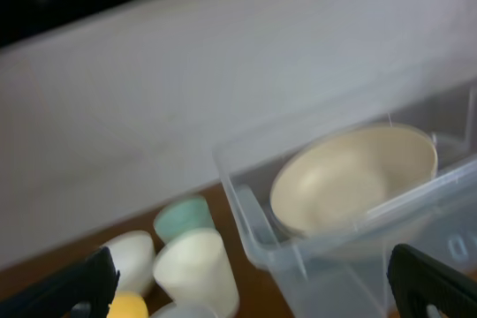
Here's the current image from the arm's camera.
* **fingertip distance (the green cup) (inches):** 13.4
